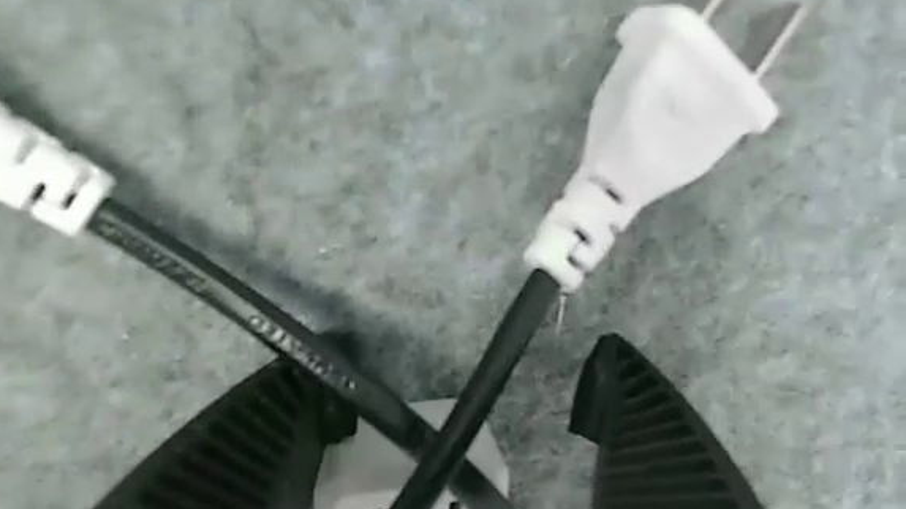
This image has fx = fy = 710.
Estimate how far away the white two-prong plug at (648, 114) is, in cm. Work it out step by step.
Real size ≈ 2.1 cm
Edge pixels: (610, 68), (700, 176)
Apparent size = √((700 − 610)² + (176 − 68)²) = 141 px
Depth = focal length × real size ÷ apparent size = 710 × 2.1 ÷ 141 = 10.6 cm
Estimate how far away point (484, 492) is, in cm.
11.3
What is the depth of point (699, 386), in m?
0.136
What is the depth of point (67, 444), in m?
0.113
